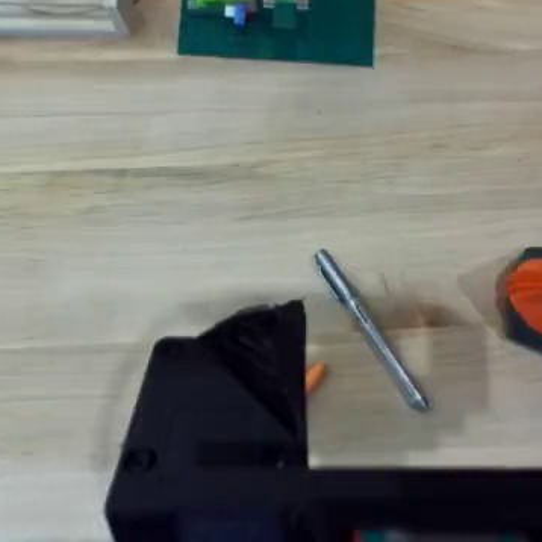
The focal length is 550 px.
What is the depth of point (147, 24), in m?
0.457
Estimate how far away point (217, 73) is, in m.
0.452
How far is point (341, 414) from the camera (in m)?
0.417
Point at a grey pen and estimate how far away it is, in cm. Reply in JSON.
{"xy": [344, 292], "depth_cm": 42.0}
